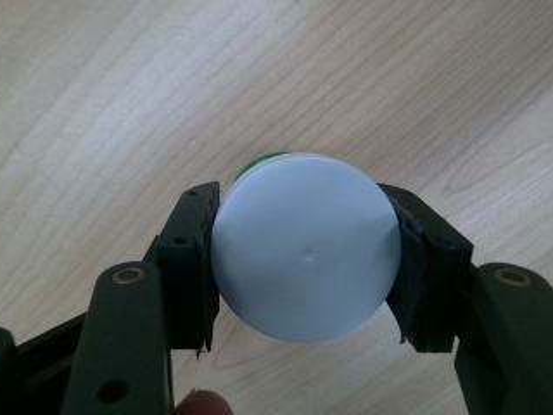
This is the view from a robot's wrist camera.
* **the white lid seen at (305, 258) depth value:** 9cm
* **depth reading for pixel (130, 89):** 13cm
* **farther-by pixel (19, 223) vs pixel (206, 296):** 6cm
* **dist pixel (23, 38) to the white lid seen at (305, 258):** 13cm
